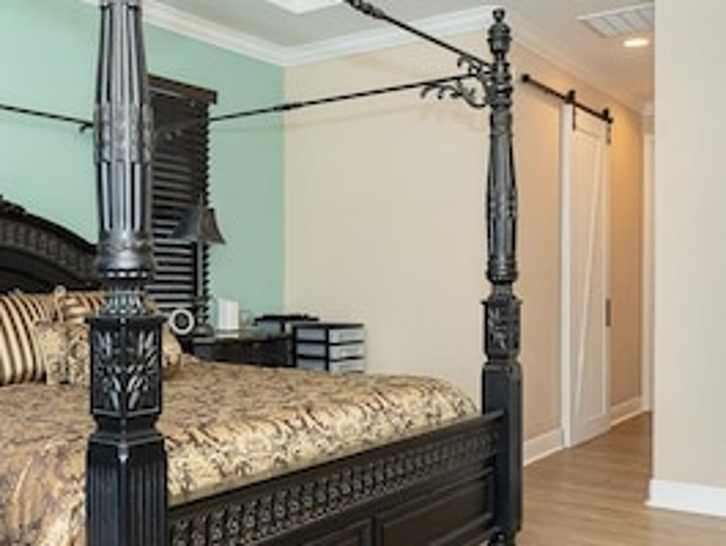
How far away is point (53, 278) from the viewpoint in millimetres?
4080

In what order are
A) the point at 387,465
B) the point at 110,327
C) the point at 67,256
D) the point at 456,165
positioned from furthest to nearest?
the point at 456,165 → the point at 67,256 → the point at 387,465 → the point at 110,327

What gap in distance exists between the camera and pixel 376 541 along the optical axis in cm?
267

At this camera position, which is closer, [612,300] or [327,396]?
[327,396]

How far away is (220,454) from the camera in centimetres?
217

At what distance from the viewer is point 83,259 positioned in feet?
13.9

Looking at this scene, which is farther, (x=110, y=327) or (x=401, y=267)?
(x=401, y=267)

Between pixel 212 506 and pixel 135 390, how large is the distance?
40 centimetres

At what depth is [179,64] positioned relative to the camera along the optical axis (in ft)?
16.7

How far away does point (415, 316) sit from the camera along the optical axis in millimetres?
5394

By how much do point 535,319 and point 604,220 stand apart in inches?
61.3

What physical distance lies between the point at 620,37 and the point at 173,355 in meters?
3.66

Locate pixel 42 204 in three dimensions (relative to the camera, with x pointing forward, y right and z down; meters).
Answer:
(4.23, -1.65, -0.35)

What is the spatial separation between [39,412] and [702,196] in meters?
3.49

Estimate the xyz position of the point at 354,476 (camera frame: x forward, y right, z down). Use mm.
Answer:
(2585, -31, 626)

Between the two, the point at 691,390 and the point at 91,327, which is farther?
the point at 691,390

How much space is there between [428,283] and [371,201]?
684 mm

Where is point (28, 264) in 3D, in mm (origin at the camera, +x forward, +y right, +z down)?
(3970, -1620, -38)

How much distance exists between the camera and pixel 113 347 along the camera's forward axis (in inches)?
71.1

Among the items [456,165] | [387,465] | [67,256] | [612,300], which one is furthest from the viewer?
[612,300]

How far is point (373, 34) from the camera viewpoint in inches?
216

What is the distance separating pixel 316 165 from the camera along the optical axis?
579 cm

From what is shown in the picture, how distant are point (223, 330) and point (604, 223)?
3.26 m
